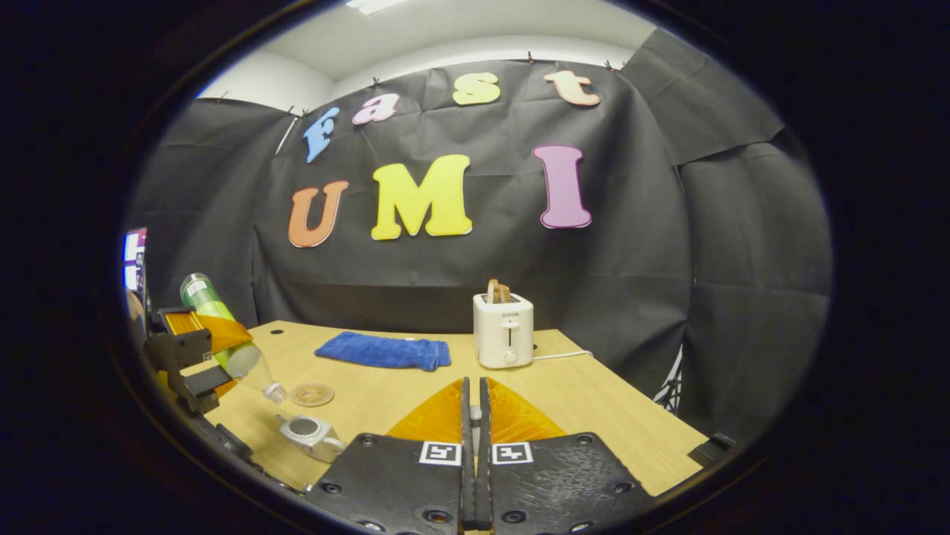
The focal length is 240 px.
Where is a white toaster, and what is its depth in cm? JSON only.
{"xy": [502, 318], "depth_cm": 50.6}
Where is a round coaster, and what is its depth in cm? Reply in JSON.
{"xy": [312, 394], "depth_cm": 36.1}
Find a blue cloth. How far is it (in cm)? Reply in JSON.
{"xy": [377, 351], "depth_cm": 60.8}
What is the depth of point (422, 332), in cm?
84.1
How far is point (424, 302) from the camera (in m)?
0.805
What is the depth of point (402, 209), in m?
0.781
